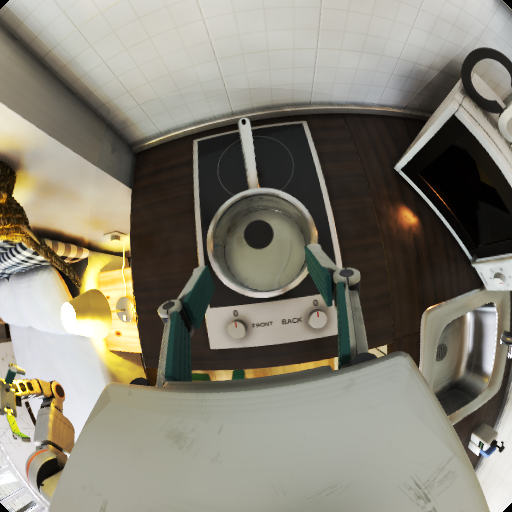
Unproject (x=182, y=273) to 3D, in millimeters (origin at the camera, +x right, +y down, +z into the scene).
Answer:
(-161, 38, 450)

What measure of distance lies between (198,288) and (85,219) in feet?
2.424

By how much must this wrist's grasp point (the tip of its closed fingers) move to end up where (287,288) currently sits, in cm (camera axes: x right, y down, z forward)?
(4.6, 3.3, 15.0)

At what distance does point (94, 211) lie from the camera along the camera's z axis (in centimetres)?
55.8

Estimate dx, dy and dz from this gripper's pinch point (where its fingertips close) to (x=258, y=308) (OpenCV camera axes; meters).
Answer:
(0.003, 0.089, 0.248)

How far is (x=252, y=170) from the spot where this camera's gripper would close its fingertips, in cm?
25.4

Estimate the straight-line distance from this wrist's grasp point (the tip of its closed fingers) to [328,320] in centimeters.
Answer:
29.4

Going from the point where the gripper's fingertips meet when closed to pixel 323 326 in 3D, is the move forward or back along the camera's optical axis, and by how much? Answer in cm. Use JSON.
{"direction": "forward", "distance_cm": 22.9}

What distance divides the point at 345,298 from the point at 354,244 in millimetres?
360

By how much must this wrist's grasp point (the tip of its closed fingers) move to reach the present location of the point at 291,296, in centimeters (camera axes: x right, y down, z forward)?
(6.9, 6.4, 24.3)

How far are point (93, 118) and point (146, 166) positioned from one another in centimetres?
20.7

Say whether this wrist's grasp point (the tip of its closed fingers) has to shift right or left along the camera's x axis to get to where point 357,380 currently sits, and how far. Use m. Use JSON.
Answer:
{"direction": "right", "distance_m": 0.022}

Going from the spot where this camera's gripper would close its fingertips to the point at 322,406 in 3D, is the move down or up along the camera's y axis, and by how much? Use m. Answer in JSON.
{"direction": "down", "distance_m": 0.017}

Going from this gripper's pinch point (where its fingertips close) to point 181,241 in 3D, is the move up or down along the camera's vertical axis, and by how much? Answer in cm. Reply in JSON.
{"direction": "up", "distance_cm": 4.9}

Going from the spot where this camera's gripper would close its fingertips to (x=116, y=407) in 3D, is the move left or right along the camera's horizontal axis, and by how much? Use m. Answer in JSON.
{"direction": "left", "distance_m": 0.042}

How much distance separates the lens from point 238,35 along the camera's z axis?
236mm

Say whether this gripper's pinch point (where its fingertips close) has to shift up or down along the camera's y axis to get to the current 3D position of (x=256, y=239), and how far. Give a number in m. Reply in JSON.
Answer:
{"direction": "up", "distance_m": 0.039}

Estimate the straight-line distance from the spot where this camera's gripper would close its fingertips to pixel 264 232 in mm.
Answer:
127

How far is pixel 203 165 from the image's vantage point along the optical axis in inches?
18.54

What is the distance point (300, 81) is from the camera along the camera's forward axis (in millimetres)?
364
